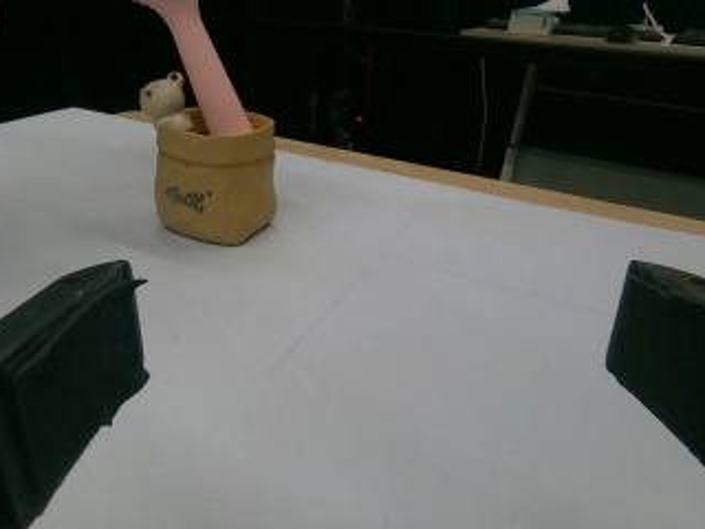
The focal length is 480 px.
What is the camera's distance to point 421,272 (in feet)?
1.01

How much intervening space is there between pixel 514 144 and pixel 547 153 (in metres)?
0.12

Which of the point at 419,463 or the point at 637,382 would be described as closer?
the point at 637,382

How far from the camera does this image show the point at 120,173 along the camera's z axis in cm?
43.2

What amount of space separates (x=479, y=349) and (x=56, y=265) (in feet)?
0.85

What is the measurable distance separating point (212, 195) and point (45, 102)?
3.769 ft

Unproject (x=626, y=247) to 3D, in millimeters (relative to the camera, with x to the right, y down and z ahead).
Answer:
(197, -12, 351)

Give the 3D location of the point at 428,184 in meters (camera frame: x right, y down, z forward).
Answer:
(0.070, -0.074, 0.445)

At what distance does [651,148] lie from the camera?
148.6 cm

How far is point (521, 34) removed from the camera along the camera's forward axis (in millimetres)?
1173

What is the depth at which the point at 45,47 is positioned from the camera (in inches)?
44.72

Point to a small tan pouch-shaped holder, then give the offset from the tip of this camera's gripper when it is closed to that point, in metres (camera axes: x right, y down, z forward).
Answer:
(212, 181), offset (-0.093, -0.059, 0.187)

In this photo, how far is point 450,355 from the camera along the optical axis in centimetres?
24.1

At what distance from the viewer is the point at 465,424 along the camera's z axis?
20.4cm

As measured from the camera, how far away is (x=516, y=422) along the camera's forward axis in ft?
0.68

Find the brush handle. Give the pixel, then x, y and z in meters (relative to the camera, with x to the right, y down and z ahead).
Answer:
(203,76), at (-0.094, -0.119, 0.297)

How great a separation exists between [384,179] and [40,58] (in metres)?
1.12

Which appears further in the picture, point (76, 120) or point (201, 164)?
point (76, 120)
